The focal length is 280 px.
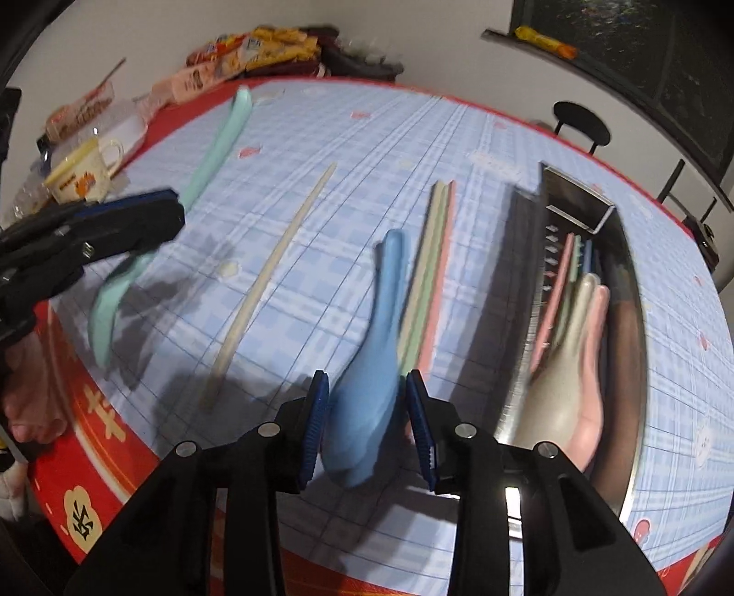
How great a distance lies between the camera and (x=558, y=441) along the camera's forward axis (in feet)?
0.317

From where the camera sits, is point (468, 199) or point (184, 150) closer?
point (468, 199)

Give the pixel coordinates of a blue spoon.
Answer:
(371,367)

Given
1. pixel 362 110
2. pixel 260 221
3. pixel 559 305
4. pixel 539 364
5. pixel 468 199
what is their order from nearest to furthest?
pixel 539 364
pixel 559 305
pixel 260 221
pixel 468 199
pixel 362 110

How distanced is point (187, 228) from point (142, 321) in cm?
9.1

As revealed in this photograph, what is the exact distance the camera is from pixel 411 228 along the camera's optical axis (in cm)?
20.1

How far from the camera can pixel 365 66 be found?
0.733 m

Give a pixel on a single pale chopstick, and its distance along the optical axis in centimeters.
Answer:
(267, 273), 17.5 centimeters

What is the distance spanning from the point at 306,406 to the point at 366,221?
149 millimetres

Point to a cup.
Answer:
[86, 169]

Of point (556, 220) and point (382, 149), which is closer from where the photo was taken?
point (556, 220)

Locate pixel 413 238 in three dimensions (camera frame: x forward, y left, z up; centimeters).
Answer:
(19.5, -3.4, 4.8)

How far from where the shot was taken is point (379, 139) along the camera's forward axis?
0.281 m

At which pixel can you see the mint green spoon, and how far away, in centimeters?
(215, 147), 8.5 centimeters

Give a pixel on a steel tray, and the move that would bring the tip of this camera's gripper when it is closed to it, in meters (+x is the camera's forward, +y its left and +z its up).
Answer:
(527, 321), offset (-0.011, -0.076, 0.029)

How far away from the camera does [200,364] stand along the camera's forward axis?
14.0 cm

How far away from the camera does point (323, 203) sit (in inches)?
8.43

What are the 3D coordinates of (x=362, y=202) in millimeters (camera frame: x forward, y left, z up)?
(215, 2, 82)

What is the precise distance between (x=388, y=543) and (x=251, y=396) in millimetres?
101

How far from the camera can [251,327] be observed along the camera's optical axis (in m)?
0.154

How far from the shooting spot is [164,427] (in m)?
0.118

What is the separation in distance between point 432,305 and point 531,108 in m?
1.236
